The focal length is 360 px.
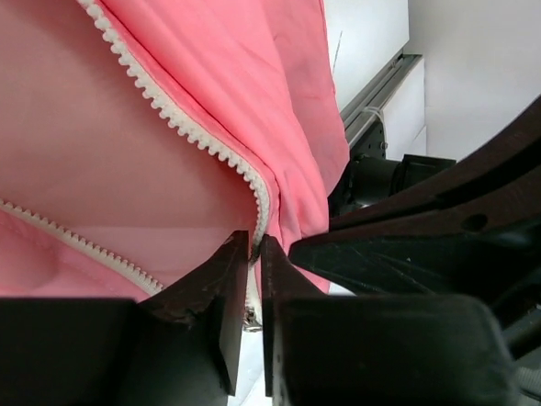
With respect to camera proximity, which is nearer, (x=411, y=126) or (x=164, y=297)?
(x=164, y=297)

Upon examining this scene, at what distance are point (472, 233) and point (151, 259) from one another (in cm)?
15.9

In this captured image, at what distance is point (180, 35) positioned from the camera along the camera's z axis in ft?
0.447

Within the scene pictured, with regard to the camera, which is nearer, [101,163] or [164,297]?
[164,297]

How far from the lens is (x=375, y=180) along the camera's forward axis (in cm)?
44.4

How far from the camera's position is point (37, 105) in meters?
0.167

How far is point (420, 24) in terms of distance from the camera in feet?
1.947

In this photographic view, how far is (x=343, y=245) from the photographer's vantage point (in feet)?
0.519

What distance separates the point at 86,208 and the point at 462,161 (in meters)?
0.185

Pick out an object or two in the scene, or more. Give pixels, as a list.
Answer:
- white zipper (185, 129)

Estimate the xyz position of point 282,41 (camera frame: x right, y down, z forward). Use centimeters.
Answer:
(1.0, -13.4, 29.7)

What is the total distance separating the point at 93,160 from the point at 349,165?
0.335m

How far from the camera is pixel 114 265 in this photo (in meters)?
0.201

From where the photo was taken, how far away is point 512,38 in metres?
0.532

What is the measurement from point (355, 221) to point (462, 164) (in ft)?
0.167

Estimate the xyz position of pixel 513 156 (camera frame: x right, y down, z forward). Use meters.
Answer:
(0.090, -0.017, 0.133)

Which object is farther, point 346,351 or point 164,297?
point 164,297

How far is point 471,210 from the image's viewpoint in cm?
13.3
